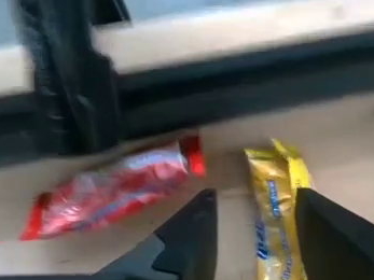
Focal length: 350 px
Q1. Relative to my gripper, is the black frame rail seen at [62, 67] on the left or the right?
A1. left

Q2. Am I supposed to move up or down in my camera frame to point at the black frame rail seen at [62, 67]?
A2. up

